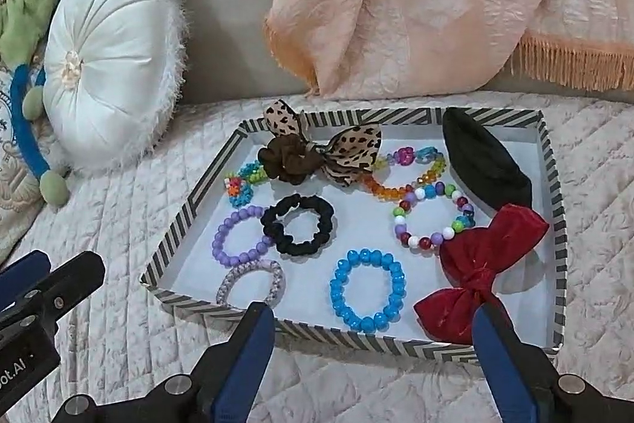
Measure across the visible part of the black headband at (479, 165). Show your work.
Real span ≈ 4.5 cm
Edge pixels: (461, 181), (503, 145)
Span in pixels = sqrt((503 - 461)^2 + (181 - 145)^2) = 55 px
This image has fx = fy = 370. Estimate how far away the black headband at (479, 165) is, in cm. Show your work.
Depth = focal length * real span / span in pixels = 370 * 4.5 / 55 = 30.3 cm
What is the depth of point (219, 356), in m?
0.09
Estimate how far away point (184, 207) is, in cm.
33.3
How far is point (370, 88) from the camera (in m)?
0.44
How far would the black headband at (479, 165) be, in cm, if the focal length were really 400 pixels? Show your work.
Depth = focal length * real span / span in pixels = 400 * 4.5 / 55 = 32.7 cm
